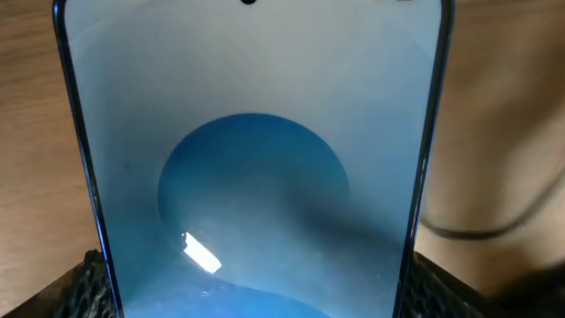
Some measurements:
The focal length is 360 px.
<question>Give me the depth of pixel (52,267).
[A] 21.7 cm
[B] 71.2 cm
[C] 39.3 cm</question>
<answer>A</answer>
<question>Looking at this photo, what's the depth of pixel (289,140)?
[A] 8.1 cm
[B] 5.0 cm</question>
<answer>A</answer>
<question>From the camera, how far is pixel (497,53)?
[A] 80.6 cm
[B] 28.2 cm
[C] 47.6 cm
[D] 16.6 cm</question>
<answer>B</answer>
